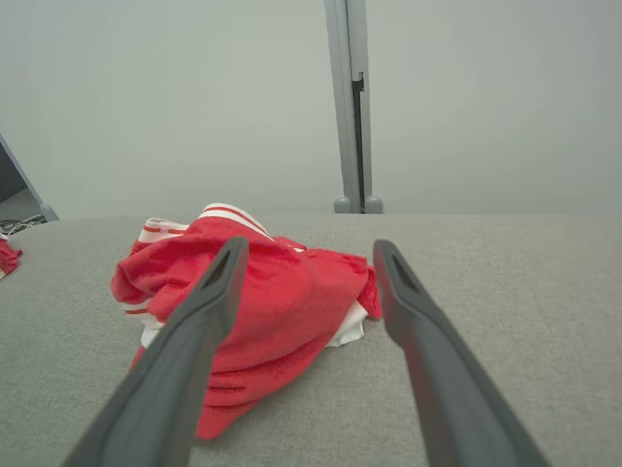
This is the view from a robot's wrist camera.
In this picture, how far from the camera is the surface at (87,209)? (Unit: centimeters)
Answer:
The depth is 96.9 centimeters.
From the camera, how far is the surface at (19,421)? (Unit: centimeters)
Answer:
It's 23.5 centimeters away.
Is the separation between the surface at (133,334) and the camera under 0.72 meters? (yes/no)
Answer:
Yes.
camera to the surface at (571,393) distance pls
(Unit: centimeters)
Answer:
About 19.7 centimeters.
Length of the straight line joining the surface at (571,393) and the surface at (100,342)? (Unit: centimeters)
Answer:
~37.2 centimeters
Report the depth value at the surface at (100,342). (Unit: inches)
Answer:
11.3 inches, roughly.
